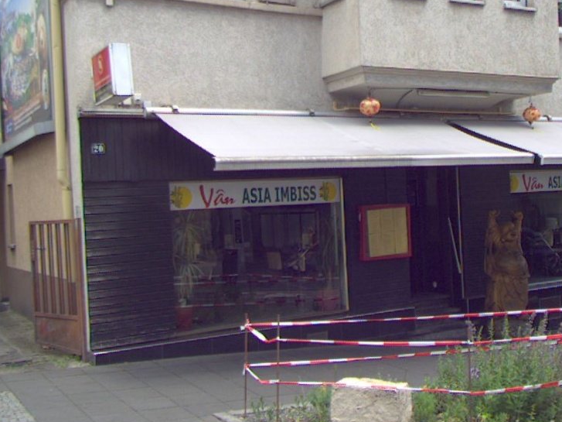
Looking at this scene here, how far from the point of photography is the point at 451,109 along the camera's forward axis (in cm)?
1107

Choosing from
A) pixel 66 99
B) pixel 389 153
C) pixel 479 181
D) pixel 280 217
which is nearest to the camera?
pixel 389 153

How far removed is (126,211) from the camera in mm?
8658

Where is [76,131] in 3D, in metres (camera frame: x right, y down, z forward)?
(-2.23, -0.84, 8.45)

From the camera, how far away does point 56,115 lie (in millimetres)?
8811

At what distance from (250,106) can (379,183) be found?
2217 millimetres

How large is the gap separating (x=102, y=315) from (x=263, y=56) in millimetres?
3594

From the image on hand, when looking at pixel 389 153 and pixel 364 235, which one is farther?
pixel 364 235

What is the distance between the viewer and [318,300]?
10212 millimetres

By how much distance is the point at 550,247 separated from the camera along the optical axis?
13004 mm

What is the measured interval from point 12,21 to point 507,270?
7.65m

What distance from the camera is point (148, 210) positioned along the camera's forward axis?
879 cm

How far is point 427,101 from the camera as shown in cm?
1058

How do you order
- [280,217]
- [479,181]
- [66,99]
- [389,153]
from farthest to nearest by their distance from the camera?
[280,217] → [479,181] → [66,99] → [389,153]

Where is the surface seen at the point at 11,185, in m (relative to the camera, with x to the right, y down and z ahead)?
(-4.24, -0.39, 12.17)

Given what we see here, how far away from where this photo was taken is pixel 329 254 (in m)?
10.3

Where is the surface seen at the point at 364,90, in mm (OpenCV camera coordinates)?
(1085, -1493, 9837)

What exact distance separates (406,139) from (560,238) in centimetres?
682

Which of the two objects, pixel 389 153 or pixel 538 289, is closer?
pixel 389 153

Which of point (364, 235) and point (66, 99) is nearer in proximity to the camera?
point (66, 99)

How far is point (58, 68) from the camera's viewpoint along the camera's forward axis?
892 cm

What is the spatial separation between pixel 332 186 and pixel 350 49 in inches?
72.2

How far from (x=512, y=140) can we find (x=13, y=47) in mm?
6886
